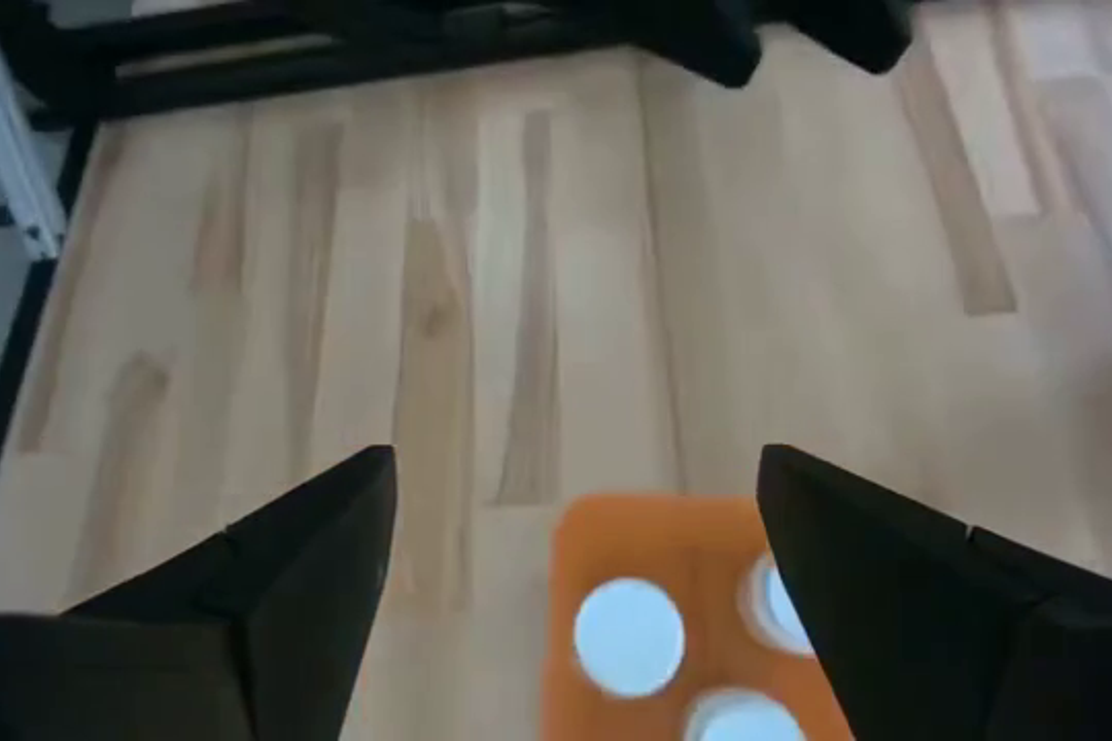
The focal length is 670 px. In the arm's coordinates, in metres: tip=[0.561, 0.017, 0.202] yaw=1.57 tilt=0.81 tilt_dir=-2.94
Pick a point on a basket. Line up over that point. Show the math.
Basket: pixel (670, 538)
Where the gripper would land: (643, 583)
Error right in the picture: about 0.010 m
Error up in the picture: about 0.028 m
Picture right, in the arm's axes = (cos(yaw), sin(yaw)) = (cos(1.57), sin(1.57)) = (0.001, 1.000)
Picture up, in the arm's axes = (-sin(yaw), cos(yaw)) = (-1.000, 0.001)
Move = error right * picture right + error up * picture up = 0.010 * (0.001, 1.000) + 0.028 * (-1.000, 0.001) = (-0.028, 0.010) m
Goal = tip + move = (0.561, 0.017) + (-0.028, 0.010) = (0.533, 0.027) m
Length of the move = sqrt((-0.028)^2 + 0.010^2) = 0.030 m
Lined up before the move (within 0.02 m)? 0.030 >= 0.02, so no
